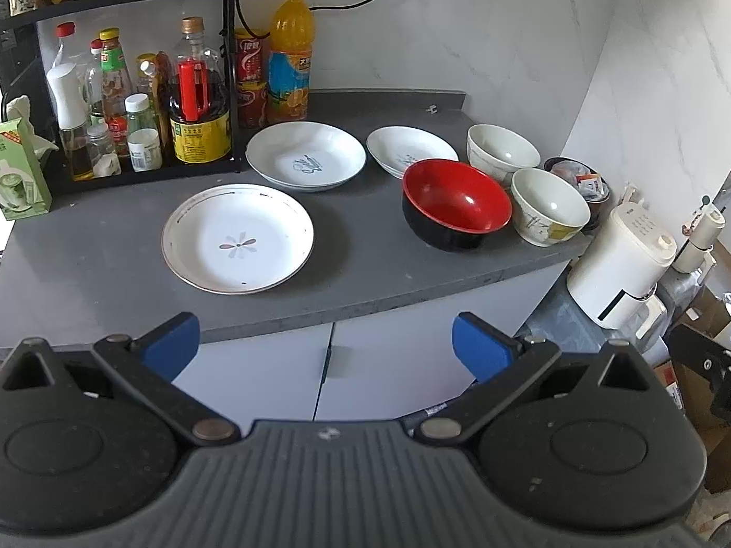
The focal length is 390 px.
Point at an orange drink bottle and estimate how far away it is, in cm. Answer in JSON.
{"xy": [291, 58], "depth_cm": 65.6}
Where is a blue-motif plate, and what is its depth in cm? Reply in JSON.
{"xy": [306, 155], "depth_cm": 69.1}
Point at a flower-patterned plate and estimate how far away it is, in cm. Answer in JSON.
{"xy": [238, 239], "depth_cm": 51.9}
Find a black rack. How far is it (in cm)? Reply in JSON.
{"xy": [123, 0], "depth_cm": 42.8}
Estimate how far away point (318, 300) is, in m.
0.467
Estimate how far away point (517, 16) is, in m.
0.805
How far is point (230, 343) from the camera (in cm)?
46.2
